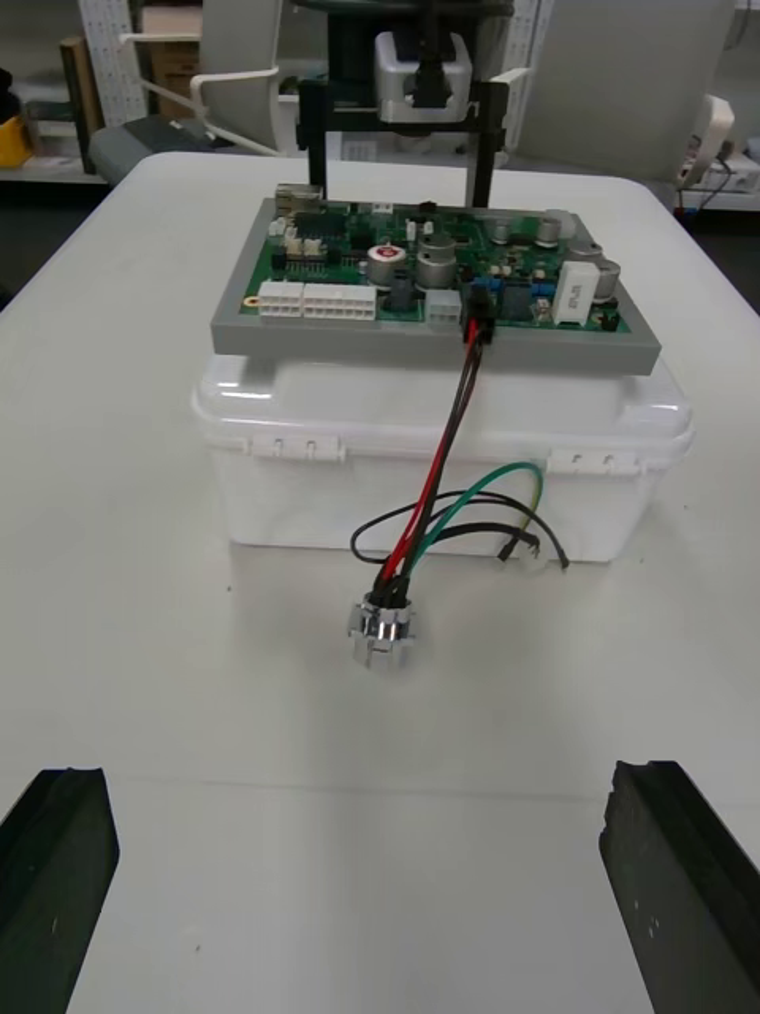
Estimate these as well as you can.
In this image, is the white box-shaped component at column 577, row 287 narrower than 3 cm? Yes.
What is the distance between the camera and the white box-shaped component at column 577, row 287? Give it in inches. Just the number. 10.3
